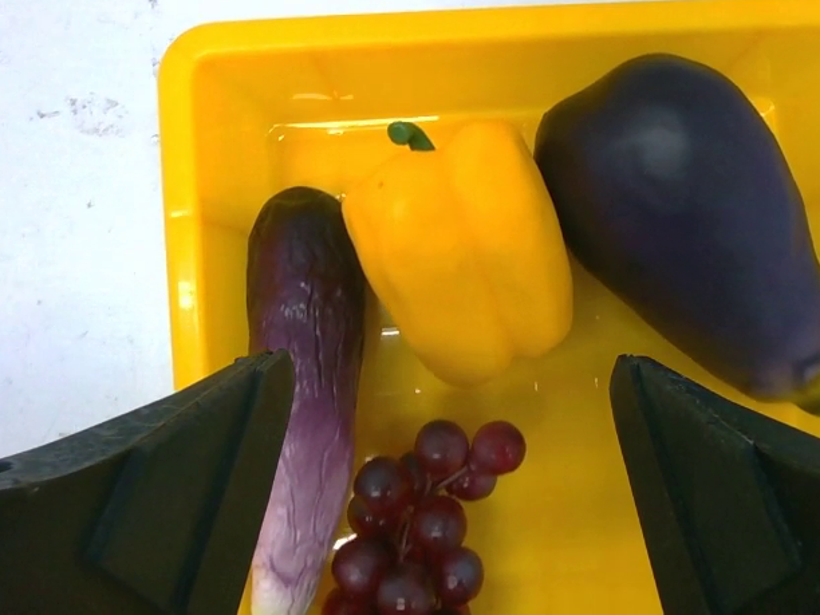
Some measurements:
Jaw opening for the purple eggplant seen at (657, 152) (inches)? 2.6 in
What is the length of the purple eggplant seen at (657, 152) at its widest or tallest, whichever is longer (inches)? 4.9 in
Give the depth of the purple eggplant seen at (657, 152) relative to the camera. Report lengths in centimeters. 17.7 cm
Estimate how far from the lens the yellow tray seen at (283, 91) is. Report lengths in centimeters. 21.2 cm
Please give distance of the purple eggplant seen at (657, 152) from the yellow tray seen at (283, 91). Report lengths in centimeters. 13.3 cm
